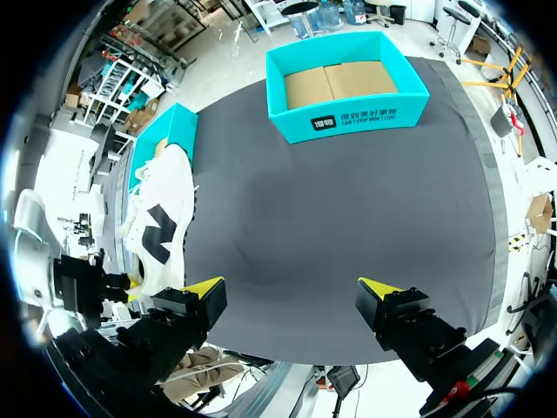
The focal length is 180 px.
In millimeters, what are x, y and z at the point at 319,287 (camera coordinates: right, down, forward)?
(70, 186, 434)

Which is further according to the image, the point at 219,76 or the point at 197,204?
the point at 219,76

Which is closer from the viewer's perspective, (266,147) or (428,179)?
(428,179)

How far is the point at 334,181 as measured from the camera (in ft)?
1.457

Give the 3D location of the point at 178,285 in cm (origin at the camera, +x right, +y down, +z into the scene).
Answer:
(-21.1, 13.2, 27.5)

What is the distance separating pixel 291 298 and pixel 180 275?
291 mm

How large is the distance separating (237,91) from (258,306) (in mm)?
773

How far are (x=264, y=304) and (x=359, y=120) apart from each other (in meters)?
0.551

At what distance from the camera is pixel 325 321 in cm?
42.0

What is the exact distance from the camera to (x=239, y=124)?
1.824 ft

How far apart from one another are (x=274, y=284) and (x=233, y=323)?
22.9 centimetres

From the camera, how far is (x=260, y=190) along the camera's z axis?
50.7 centimetres

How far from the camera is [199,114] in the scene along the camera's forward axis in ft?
2.112

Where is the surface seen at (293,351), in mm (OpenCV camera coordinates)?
(4, 411, 437)

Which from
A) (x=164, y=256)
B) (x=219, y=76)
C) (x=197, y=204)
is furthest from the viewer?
(x=219, y=76)

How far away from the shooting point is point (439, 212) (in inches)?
13.82

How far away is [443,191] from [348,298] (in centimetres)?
37.0

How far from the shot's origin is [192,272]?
577 millimetres

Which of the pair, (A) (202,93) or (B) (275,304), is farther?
(A) (202,93)

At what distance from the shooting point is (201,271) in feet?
1.842

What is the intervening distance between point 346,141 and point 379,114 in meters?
0.120

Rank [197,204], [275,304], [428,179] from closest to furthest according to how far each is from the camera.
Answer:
[428,179], [275,304], [197,204]

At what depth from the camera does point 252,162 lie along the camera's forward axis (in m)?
0.523
